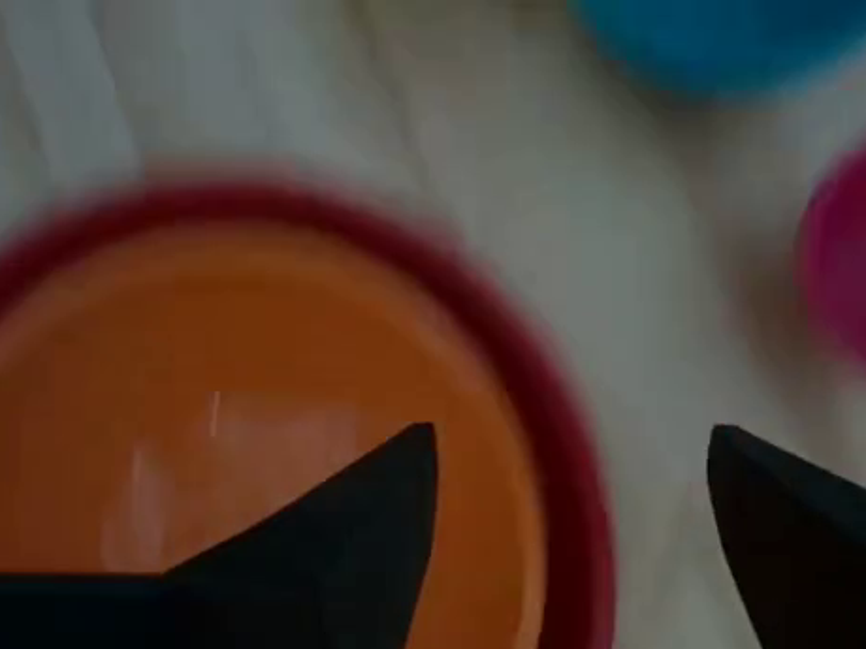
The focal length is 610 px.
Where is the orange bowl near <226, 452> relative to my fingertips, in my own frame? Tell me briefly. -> Should be 5 inches to the left, 3 inches down and 5 inches forward.
